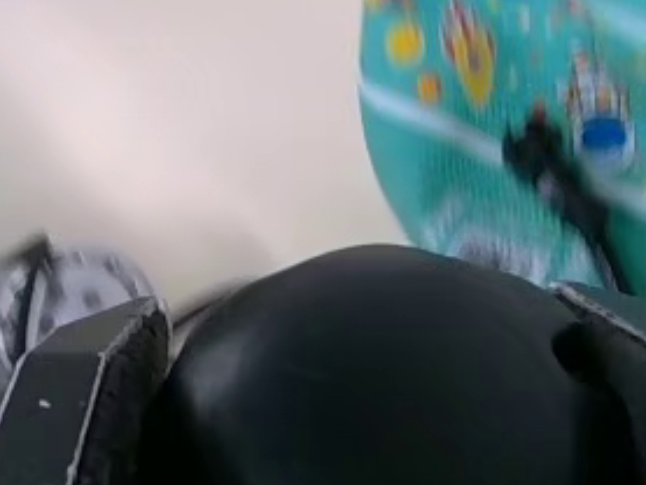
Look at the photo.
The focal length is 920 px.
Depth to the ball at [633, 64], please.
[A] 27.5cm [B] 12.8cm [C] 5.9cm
[A] 27.5cm
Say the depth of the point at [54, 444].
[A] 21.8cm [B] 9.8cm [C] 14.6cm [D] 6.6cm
[D] 6.6cm
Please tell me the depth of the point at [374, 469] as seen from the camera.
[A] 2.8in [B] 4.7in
[A] 2.8in
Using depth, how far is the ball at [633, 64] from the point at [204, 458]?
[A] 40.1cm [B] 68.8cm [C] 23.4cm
[C] 23.4cm
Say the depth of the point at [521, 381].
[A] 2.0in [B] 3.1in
[B] 3.1in
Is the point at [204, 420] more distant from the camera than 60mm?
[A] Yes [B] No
[A] Yes
